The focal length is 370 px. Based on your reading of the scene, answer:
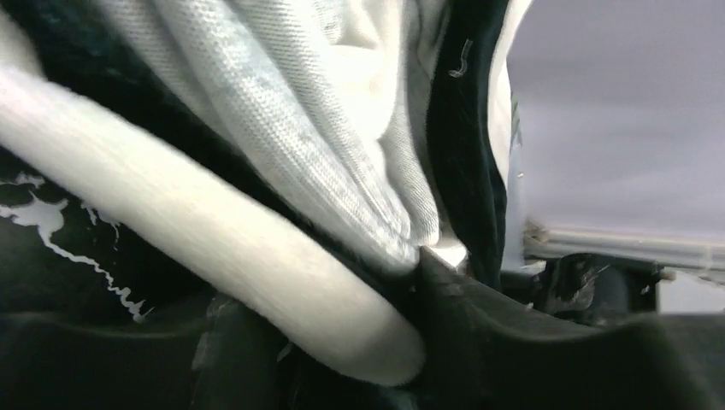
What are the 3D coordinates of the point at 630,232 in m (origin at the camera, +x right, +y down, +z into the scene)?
(0.441, 0.039, 0.587)

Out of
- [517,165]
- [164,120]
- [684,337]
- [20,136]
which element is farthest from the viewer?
[517,165]

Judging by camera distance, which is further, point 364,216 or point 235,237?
point 364,216

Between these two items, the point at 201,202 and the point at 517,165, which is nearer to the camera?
the point at 201,202

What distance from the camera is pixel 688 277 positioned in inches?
10.86

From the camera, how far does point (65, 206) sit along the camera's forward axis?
8.8 cm

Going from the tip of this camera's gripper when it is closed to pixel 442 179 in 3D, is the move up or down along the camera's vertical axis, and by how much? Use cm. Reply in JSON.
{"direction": "up", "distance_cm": 3.1}

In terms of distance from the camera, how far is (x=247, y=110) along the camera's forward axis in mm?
83

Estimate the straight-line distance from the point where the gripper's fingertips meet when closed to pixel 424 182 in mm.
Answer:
43

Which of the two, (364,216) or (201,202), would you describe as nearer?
(201,202)

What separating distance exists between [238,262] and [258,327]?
0.080 ft

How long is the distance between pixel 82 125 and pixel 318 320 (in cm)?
6.5

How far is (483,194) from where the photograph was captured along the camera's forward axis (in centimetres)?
16.8

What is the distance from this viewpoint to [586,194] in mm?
560

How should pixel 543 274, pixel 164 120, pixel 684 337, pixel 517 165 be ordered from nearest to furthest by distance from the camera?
pixel 684 337, pixel 164 120, pixel 543 274, pixel 517 165

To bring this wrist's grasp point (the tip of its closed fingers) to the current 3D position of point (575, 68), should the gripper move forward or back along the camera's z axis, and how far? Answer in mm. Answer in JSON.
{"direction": "forward", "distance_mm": 278}

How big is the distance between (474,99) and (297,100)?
9.4cm

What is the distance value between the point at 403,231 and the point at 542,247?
0.579 metres

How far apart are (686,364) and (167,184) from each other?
0.083m

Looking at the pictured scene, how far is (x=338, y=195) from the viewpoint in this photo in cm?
10.0

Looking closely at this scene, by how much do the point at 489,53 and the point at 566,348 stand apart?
142 millimetres

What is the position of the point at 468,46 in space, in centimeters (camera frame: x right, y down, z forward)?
(4.7, -6.8, 15.4)

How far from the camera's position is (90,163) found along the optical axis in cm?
7.1

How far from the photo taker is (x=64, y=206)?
0.088 metres

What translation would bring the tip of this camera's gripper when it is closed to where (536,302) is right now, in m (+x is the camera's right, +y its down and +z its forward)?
(0.162, 0.065, 0.174)

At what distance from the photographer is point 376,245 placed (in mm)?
110

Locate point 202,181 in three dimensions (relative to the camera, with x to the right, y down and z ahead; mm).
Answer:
(-34, -6, 81)
